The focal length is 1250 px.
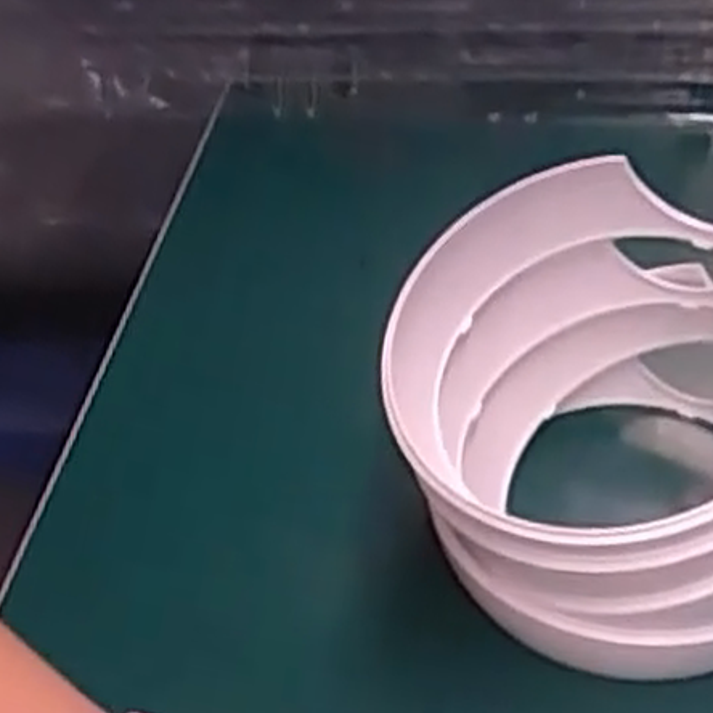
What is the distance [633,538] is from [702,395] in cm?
12.2

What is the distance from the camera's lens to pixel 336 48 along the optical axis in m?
0.541

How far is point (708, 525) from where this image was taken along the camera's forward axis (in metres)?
0.286

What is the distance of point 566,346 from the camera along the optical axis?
386 millimetres

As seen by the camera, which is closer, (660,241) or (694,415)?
(660,241)

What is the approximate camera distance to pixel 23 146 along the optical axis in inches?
41.55

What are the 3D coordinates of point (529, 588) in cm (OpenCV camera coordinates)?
(4.4, 5.9, 31.7)

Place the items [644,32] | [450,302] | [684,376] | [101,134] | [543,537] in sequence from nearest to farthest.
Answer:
1. [543,537]
2. [450,302]
3. [684,376]
4. [644,32]
5. [101,134]

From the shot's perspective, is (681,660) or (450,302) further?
(450,302)

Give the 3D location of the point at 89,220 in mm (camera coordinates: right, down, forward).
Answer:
(-235, -119, 1093)

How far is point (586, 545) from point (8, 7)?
401mm

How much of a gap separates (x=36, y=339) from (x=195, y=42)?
2.314 feet

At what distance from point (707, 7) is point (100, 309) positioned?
2.502 feet

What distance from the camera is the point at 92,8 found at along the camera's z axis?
55.5 cm

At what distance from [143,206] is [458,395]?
727mm

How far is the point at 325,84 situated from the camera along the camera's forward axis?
1.810 feet

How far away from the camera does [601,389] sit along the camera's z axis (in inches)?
16.06

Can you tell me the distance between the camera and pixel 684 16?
51.0 cm

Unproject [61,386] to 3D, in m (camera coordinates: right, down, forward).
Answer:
(-0.290, 0.029, 1.228)

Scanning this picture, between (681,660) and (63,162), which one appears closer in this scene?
(681,660)

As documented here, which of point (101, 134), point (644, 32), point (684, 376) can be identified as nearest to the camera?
point (684, 376)

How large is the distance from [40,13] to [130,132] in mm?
430

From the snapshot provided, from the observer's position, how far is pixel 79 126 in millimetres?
1014
